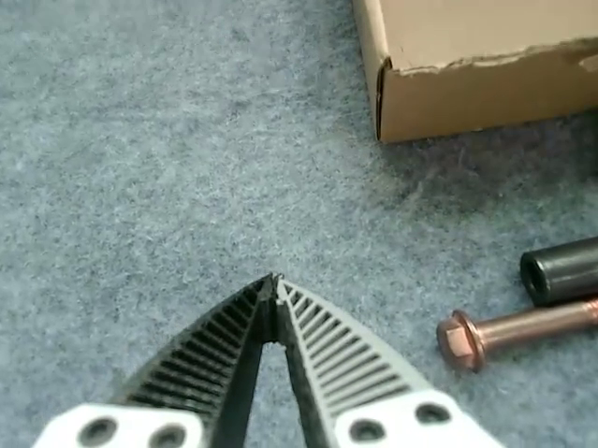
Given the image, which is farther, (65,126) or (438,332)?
(65,126)

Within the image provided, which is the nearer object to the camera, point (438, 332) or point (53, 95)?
point (438, 332)

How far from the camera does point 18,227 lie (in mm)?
197

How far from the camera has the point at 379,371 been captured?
0.289ft

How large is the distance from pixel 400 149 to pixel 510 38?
68mm

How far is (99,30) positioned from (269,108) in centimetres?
11.3

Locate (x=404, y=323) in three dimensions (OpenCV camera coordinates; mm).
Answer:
(38, 36, 152)

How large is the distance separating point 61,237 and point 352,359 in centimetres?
15.6

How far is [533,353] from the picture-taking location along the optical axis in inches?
5.59

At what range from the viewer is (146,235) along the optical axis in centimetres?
18.3

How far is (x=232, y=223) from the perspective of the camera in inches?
6.99

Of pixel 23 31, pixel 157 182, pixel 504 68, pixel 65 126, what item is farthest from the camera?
pixel 23 31

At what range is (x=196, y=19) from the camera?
218mm

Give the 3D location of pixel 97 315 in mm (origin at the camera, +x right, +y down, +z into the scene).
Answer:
(-83, 38, 176)

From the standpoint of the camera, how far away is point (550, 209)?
0.16 m

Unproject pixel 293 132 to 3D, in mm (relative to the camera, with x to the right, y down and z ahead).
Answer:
(-2, -40, 186)

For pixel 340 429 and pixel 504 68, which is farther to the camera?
pixel 504 68

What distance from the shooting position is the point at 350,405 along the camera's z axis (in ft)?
0.26

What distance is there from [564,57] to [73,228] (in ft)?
0.65

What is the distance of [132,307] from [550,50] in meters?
0.17

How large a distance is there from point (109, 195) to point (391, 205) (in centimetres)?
12.6

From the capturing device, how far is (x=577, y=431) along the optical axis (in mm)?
133

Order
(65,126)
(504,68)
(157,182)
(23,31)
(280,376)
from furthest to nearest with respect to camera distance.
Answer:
(23,31) > (65,126) > (157,182) > (280,376) > (504,68)
